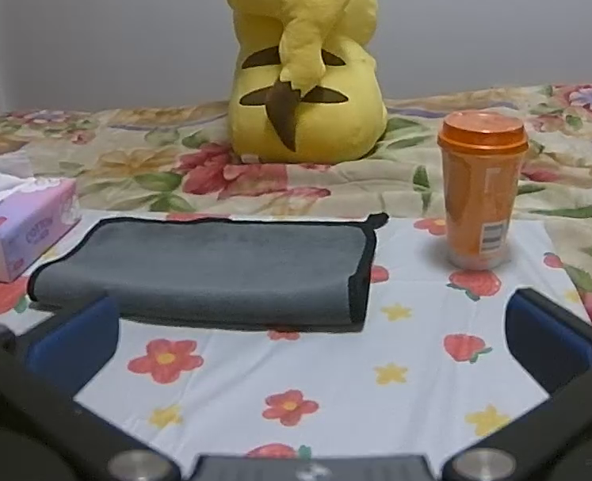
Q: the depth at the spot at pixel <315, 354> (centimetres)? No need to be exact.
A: 43
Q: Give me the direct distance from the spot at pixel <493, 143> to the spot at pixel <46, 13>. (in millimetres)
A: 1845
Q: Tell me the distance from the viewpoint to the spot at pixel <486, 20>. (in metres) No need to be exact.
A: 1.64
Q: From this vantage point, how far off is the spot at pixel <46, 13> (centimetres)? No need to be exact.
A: 182
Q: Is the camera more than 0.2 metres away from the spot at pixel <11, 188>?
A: Yes.
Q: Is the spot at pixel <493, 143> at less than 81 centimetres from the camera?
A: Yes.
